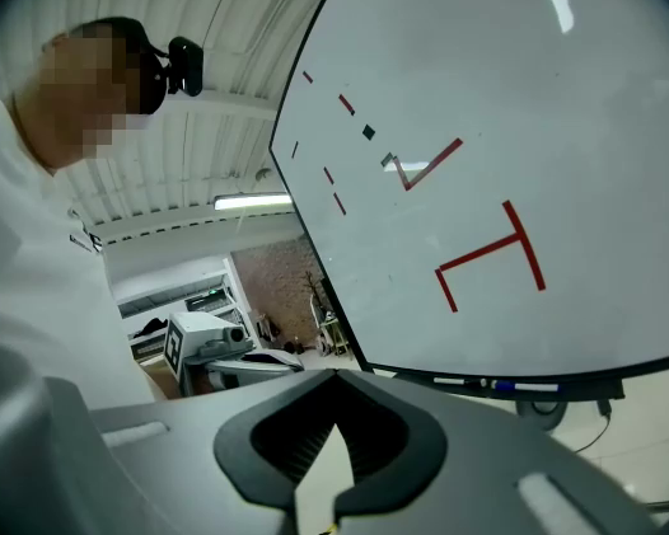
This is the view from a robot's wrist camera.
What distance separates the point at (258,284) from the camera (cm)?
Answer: 520.1cm
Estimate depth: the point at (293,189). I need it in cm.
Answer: 62.4cm
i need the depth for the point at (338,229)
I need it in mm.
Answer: 488mm
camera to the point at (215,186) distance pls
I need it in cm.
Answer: 204.3cm
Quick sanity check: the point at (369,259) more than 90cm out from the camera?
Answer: Nope
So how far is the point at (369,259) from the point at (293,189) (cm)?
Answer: 38.4cm
